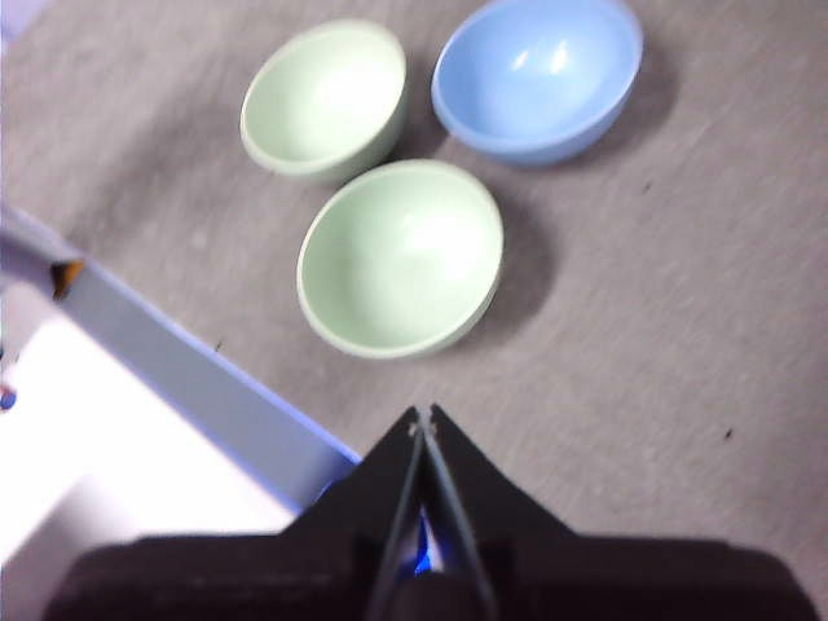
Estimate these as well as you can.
<question>tool tip to the blue bowl at (536,74), in tool frame
Use inches. Just the number. Use signs: + is left and down and forward.</question>
<answer>-3.4, -3.0, +14.2</answer>
